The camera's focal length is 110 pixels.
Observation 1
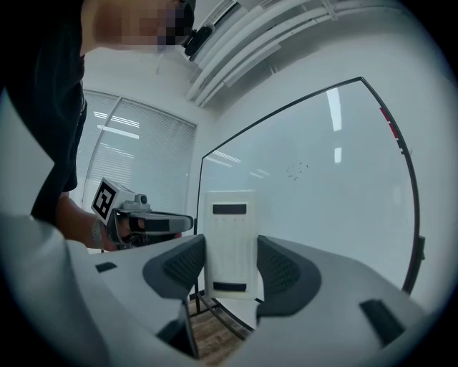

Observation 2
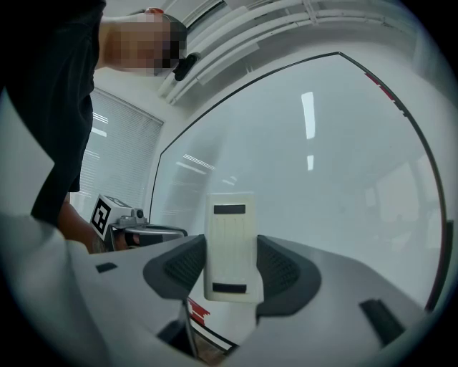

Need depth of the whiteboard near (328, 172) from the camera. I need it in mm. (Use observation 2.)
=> Around 148 mm.
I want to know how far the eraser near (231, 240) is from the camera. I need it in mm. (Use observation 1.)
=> Around 94 mm.
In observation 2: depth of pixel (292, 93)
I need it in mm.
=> Around 223 mm.
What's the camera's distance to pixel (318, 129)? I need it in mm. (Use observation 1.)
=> Around 311 mm.
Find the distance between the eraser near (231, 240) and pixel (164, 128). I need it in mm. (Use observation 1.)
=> Around 1548 mm.
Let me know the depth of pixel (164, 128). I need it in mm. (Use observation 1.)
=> Around 1164 mm.
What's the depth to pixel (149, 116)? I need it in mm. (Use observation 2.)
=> Around 1058 mm.
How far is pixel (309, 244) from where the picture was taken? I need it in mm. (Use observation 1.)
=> Around 275 mm.
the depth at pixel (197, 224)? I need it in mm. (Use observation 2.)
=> Around 313 mm.
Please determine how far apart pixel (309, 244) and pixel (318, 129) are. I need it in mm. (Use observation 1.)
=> Around 403 mm.
